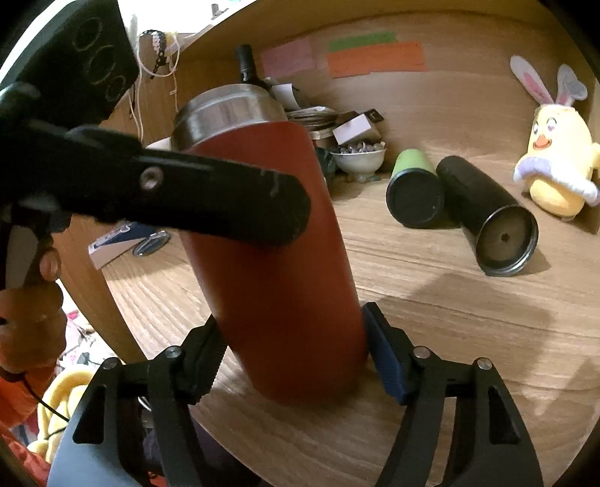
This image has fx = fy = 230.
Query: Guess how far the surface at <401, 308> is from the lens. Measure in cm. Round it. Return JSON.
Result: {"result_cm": 14}
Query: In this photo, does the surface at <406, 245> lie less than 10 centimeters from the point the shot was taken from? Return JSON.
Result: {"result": false}
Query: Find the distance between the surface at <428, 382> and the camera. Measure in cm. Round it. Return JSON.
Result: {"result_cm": 6}
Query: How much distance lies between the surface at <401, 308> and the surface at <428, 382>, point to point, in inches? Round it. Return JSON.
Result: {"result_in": 4}
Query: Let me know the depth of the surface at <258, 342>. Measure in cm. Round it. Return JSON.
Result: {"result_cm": 8}
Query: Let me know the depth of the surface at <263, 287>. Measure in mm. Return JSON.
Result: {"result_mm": 75}
